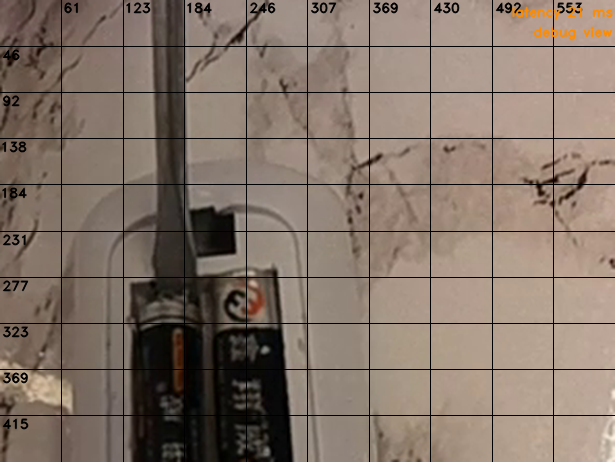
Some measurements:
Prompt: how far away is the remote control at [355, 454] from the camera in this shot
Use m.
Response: 0.092 m

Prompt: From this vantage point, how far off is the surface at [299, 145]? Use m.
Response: 0.129 m

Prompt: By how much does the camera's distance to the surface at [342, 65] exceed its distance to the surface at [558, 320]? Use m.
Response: 0.021 m

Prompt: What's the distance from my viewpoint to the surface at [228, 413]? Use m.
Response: 0.089 m

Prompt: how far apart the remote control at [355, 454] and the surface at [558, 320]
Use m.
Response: 0.046 m

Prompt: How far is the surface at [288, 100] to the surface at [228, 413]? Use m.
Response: 0.066 m

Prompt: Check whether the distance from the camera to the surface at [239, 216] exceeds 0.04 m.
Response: yes

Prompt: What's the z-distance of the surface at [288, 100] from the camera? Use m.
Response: 0.133 m

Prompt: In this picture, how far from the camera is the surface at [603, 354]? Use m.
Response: 0.113 m

